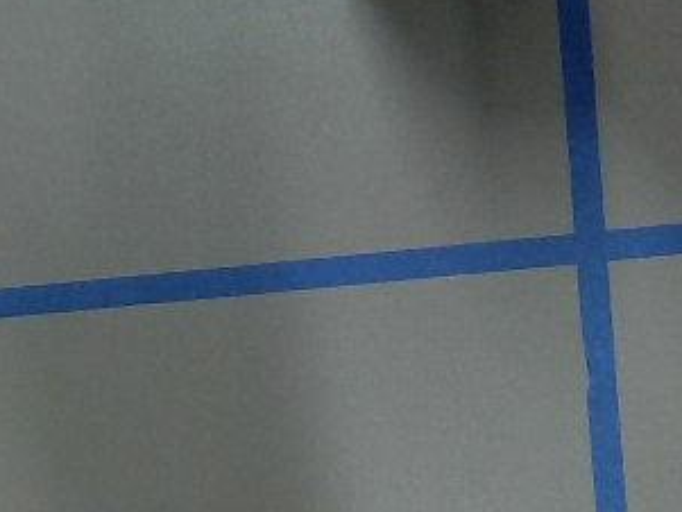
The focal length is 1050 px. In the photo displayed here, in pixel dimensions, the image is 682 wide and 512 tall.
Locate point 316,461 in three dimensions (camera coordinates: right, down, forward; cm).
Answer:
(-0.8, 6.9, 34.9)

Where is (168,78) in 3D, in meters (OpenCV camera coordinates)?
(-0.058, -0.060, 0.356)

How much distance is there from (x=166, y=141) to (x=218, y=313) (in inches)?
2.39

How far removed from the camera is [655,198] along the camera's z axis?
0.34 meters

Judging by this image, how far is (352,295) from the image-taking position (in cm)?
35.0

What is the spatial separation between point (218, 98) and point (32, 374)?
0.373ft

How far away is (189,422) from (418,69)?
14.1cm

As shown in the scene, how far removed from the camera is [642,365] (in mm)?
344

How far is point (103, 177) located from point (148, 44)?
47 mm

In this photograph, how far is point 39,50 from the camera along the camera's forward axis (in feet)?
1.18

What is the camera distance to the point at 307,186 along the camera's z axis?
0.35m

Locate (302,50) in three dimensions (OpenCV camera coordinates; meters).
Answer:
(-0.013, -0.068, 0.353)

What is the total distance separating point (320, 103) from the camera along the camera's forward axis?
13.88 inches

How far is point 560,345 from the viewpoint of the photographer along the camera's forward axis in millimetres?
346

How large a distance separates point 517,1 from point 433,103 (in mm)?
42

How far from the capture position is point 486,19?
0.35 m

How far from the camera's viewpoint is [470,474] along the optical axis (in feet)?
1.14

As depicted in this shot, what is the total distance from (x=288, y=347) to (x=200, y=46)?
0.10 m
